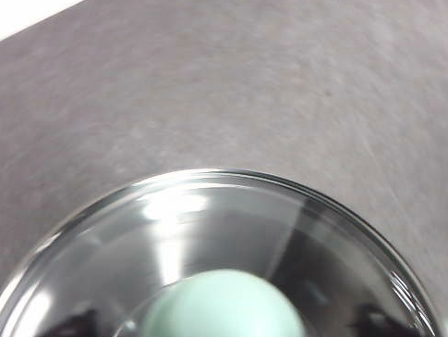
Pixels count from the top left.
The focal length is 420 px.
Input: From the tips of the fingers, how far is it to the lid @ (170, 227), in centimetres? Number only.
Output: 6.4
